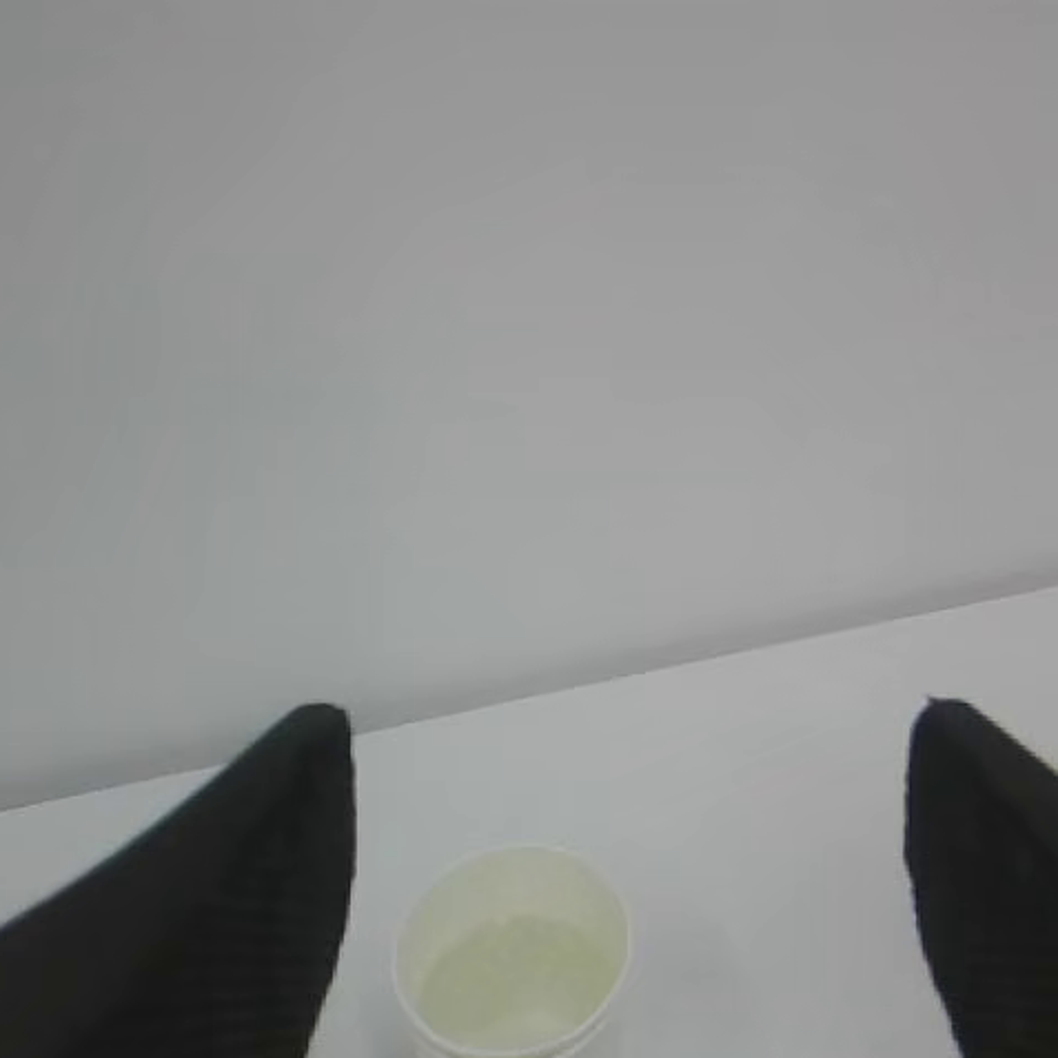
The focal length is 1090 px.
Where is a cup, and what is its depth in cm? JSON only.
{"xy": [515, 961], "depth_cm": 35.6}
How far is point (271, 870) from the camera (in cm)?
9.6
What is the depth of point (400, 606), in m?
0.537
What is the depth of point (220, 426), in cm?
46.5
